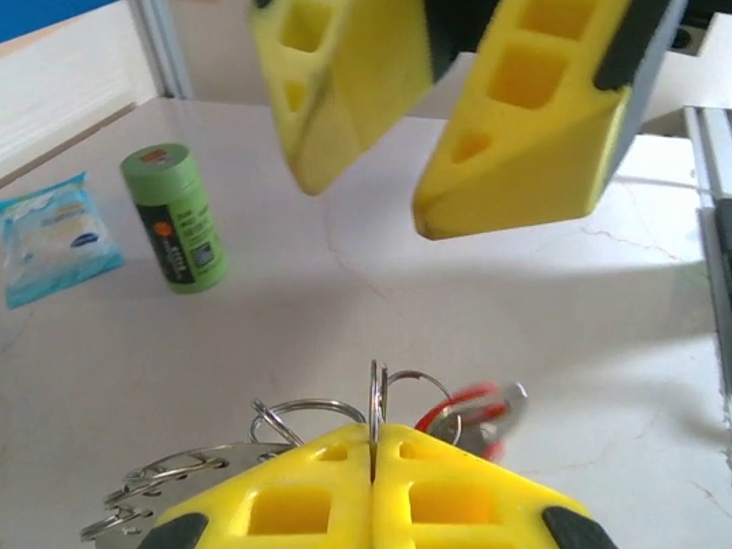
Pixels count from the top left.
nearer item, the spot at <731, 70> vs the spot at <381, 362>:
the spot at <381, 362>
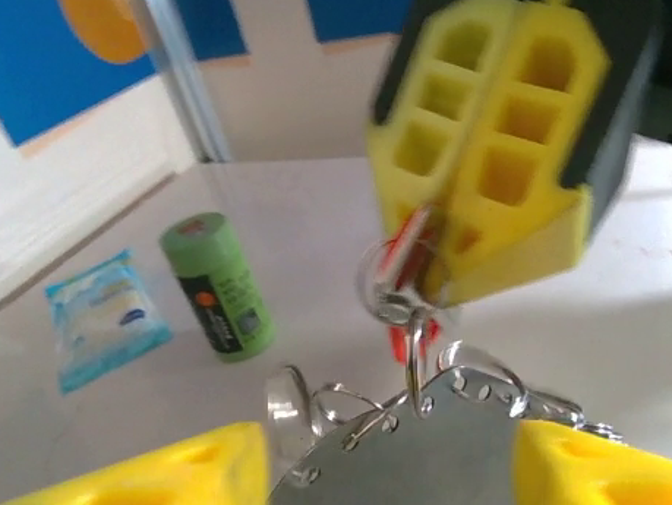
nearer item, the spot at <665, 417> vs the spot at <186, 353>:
the spot at <665, 417>
